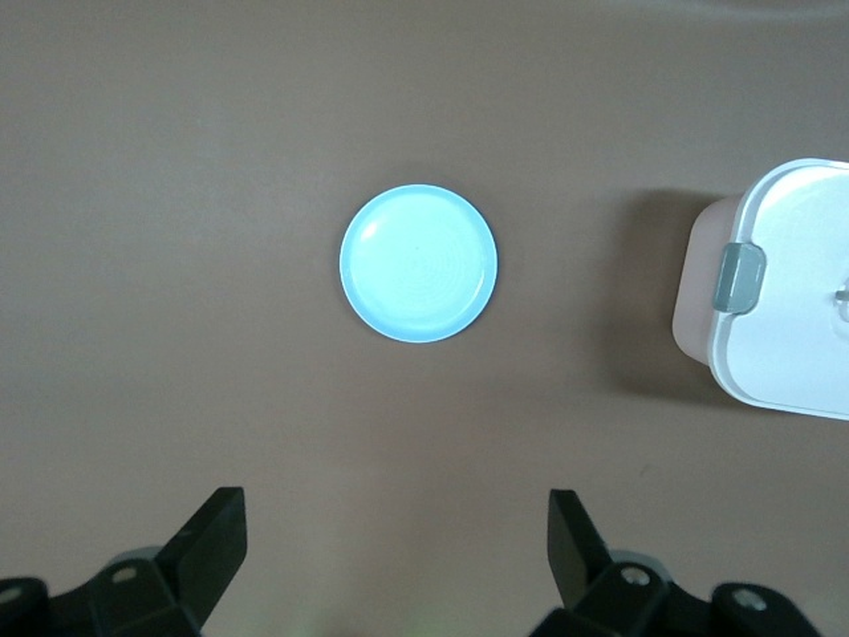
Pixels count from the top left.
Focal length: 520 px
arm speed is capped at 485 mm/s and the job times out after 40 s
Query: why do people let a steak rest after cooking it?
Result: resting helps the meat hold on to its juices when you cut it.
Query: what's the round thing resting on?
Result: it's resting on a plain, greyish-brown surface.
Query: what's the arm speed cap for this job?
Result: 485 mm/s
Query: If I'm looking through this camera, how far away is the light blue plate located at [418, 263]? Roughly is fine.
Result: 0.62 m.
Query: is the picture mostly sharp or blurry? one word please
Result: sharp
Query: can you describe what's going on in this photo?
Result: a light blue round plate sits on a plain greyish-brown surface, with a white lidded container with a grey clip partly cut off at the right edge. two black gripper fingers reach in from the bottom corners, and neither is holding anything.
Query: Set the gripper width for the light blue plate located at [418, 263]: how wide is it? Roughly is fine.
Result: 0.19 m.
